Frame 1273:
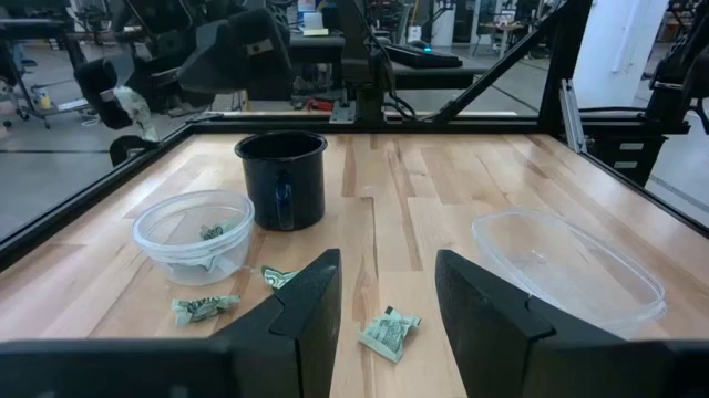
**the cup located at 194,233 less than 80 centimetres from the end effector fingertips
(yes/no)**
yes

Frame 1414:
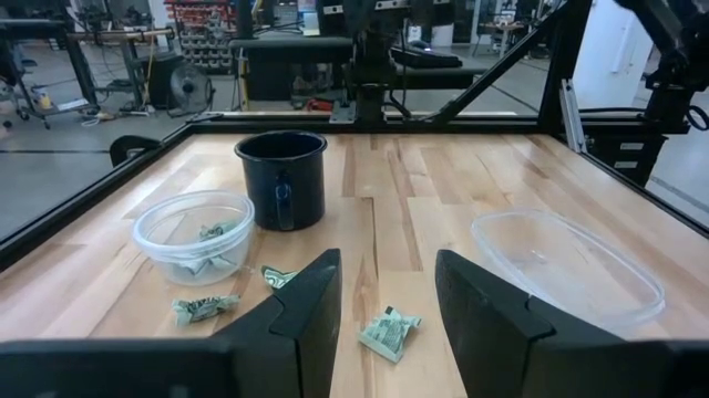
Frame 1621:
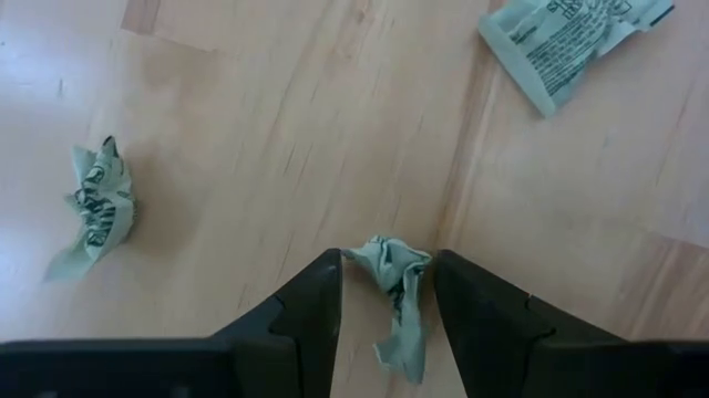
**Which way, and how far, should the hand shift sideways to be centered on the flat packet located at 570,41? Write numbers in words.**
right by five centimetres

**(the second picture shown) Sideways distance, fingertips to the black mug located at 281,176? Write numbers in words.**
left by nine centimetres

